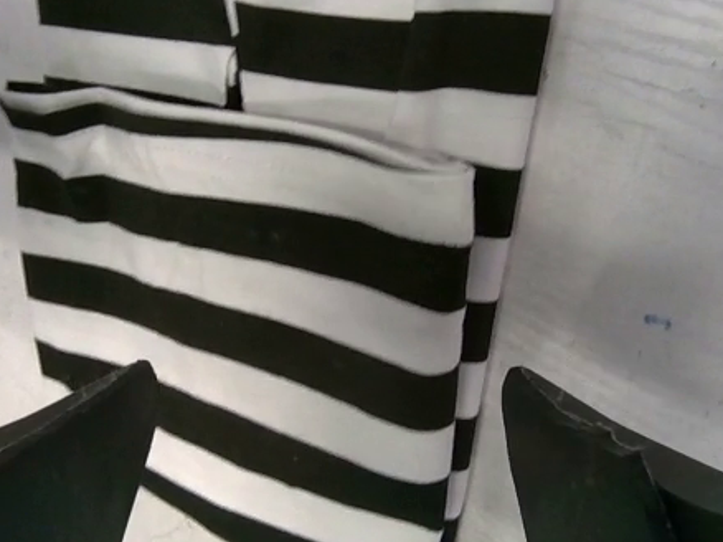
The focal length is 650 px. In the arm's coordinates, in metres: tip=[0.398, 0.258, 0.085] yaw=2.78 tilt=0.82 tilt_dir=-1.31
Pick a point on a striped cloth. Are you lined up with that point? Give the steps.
Striped cloth: at (378, 23)
Going straight down, the gripper lands at: (424, 331)
Offset right in the picture ~ -0.022 m
Offset up in the picture ~ 0.087 m
Picture right, in the arm's axes = (cos(yaw), sin(yaw)) = (cos(2.78), sin(2.78)) = (-0.935, 0.354)
Picture up, in the arm's axes = (-sin(yaw), cos(yaw)) = (-0.354, -0.935)
Move = offset right * picture right + offset up * picture up = -0.022 * (-0.935, 0.354) + 0.087 * (-0.354, -0.935) = (-0.010, -0.089) m
Goal = tip + move = (0.398, 0.258) + (-0.010, -0.089) = (0.388, 0.169) m
Distance to move = sqrt((-0.010)**2 + (-0.089)**2) = 0.090 m
Lined up (within 0.02 m)? 0.090 >= 0.02, so no
